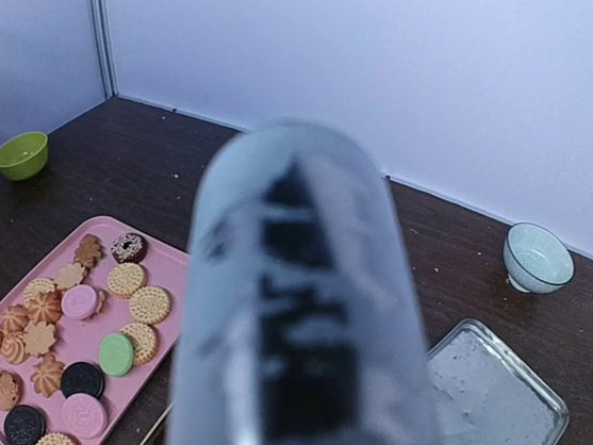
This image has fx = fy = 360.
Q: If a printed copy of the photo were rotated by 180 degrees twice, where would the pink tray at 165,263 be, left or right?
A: left
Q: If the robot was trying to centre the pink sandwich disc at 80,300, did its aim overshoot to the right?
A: yes
